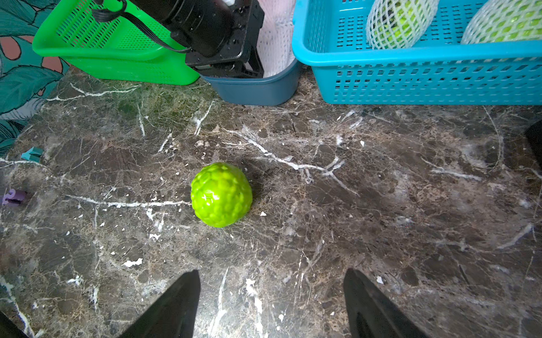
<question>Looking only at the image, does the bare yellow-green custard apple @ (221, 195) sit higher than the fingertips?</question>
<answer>Yes.</answer>
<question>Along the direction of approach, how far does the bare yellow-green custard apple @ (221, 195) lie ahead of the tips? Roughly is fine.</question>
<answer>Approx. 11 cm.</answer>
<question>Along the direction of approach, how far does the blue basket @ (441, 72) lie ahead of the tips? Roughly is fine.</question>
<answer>Approx. 15 cm.</answer>
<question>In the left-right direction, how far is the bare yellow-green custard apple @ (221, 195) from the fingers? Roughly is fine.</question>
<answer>Left by 5 cm.</answer>
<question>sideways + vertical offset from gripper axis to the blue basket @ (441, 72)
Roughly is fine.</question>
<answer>Right by 17 cm, up by 9 cm.</answer>
